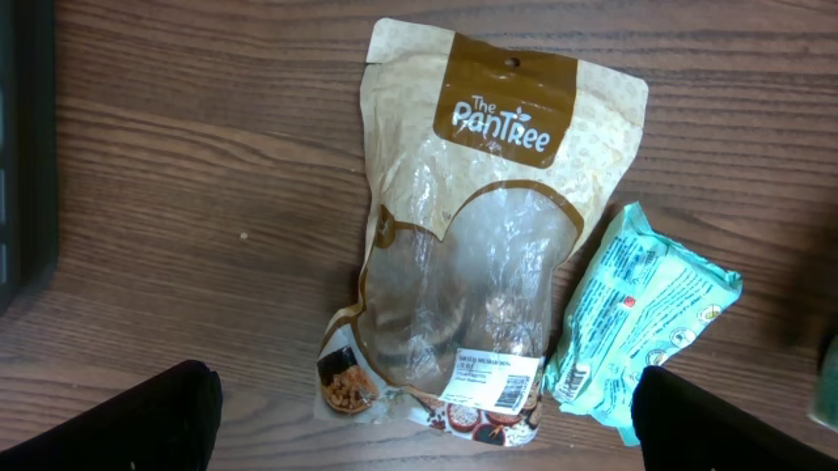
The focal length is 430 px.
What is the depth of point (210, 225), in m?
0.251
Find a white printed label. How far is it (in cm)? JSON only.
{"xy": [492, 377], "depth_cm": 22.9}
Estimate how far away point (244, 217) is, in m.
0.250
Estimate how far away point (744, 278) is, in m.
0.259
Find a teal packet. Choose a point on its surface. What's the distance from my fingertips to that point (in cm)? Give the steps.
Where the fingertips would meet: at (416, 386), depth ≈ 9.5 cm
Teal packet: at (652, 293), depth ≈ 22.6 cm
Ahead = object depth - fingertip depth = 22.6 - 9.5 = 13.1 cm
Right of the fingertips ≈ 12.5 cm
Down from the fingertips ≈ -0.3 cm
Straight-line distance = √(ahead² + right² + down²) = √(13.1² + 12.5² + (-0.3)²) = 18.1 cm
